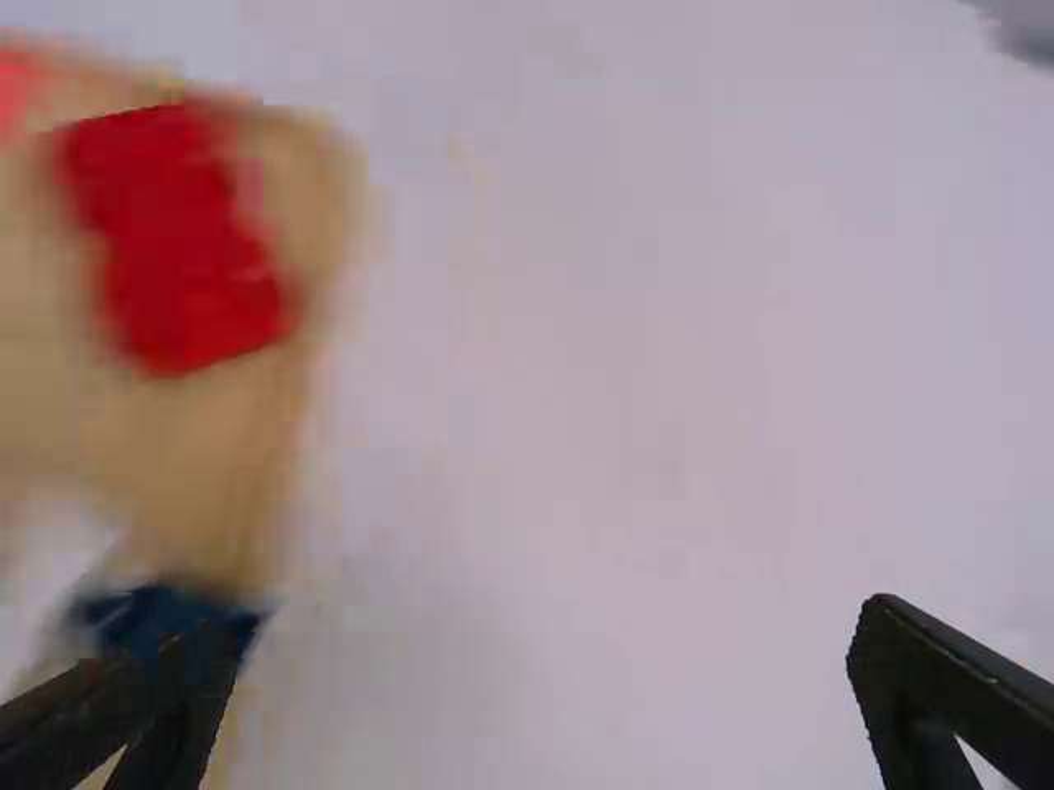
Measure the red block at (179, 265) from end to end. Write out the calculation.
Actual size ≈ 9.8 cm
Endpoints: (134, 109), (209, 365)
Apparent size = sqrt((209 - 134)^2 + (365 - 109)^2) = 267 px
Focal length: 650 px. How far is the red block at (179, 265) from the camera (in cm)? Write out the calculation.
Distance = focal length * actual size / apparent size = 650 * 9.8 / 267 = 23.9 cm
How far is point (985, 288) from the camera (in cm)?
32.1
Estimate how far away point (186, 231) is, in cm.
22.7
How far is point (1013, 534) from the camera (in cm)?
28.7
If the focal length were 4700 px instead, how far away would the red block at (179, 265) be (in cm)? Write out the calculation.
Distance = focal length * actual size / apparent size = 4700 * 9.8 / 267 = 172.5 cm
